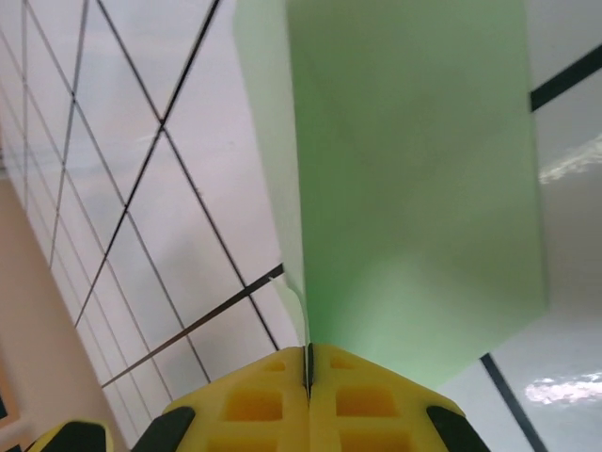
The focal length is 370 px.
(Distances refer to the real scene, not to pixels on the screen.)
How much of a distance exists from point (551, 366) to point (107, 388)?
586 millimetres

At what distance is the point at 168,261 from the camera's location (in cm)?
24.4

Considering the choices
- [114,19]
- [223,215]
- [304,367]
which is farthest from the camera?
[114,19]

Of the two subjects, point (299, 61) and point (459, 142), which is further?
point (299, 61)

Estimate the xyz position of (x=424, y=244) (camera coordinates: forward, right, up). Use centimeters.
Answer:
(11.0, 3.7, -0.4)

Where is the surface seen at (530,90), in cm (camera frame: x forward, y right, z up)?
(8.1, 5.0, 3.0)

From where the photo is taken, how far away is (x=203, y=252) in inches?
8.14

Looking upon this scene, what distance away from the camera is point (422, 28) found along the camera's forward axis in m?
0.093

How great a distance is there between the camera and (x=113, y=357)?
0.442 metres

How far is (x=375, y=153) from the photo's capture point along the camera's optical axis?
0.113 meters

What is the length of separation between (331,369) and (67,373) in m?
0.639

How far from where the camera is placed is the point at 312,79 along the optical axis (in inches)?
4.77

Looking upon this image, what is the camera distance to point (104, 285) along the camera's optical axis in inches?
14.82

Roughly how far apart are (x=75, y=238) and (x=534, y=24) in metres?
0.448

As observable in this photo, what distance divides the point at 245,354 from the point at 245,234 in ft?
0.249

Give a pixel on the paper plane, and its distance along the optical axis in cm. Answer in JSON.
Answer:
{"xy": [415, 169], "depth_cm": 10.5}

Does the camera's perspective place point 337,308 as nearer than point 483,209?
No

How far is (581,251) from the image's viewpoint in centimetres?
8.2
